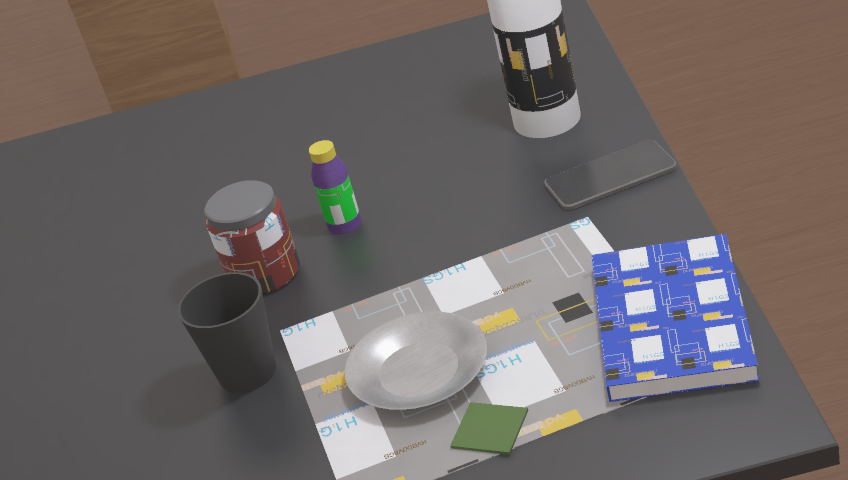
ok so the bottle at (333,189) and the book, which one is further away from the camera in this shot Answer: The bottle
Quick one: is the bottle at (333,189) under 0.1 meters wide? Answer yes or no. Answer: Yes
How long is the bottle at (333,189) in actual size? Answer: Approx. 0.12 meters
